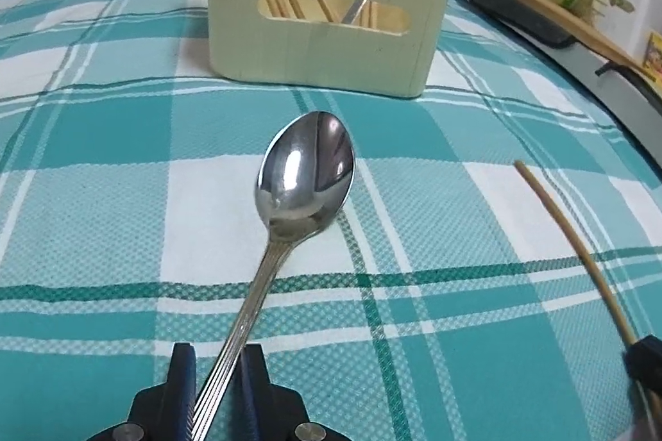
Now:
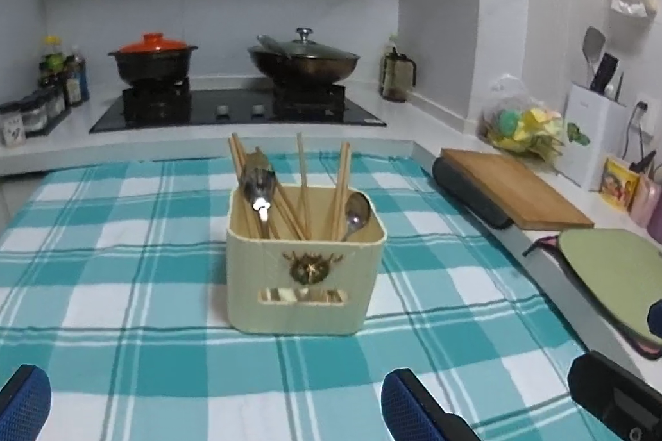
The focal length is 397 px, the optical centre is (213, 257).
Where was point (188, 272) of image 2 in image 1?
[152, 31]
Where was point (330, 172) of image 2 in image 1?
out of view
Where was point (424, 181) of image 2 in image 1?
[455, 2]
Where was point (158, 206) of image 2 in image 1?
out of view
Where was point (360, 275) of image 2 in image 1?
out of view
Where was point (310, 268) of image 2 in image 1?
out of view
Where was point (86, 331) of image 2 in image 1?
out of view
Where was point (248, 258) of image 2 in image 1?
out of view
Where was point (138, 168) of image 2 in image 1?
out of view
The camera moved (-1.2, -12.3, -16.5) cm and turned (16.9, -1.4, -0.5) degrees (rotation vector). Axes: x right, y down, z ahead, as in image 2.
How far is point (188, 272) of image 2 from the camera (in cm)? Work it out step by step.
Same point in image 1: (152, 31)
Lens distortion: too large to triangulate
Estimated depth ≈ 52.3 cm
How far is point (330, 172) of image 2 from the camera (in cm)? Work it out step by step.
Same point in image 1: out of view, so can't triangulate
Estimated depth ≈ 77.8 cm
